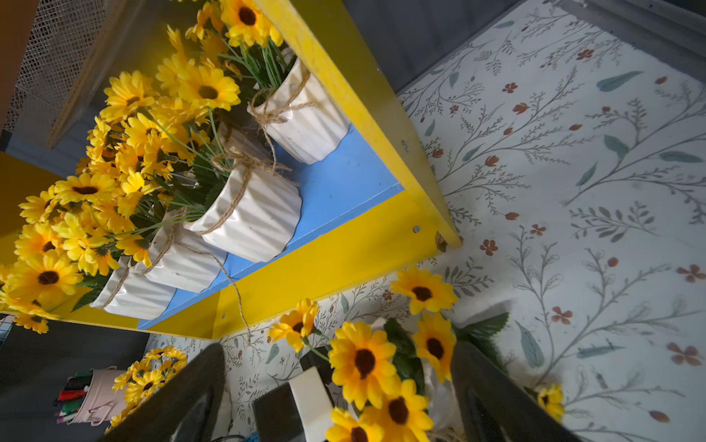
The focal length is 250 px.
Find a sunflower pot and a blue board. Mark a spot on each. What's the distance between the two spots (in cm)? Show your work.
Sunflower pot: pixel (312, 129), depth ≈ 25.2 cm
Blue board: pixel (346, 183), depth ≈ 24.3 cm
Offset in the image plane ≈ 6.2 cm
Depth offset = 25.2 − 24.3 = 0.9 cm
Straight-line distance = √(offset in the image plane² + depth offset²) = √(6.2² + 0.9²) = 6.3 cm
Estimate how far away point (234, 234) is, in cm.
22.2
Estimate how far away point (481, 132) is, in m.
0.337
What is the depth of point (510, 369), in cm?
22.0
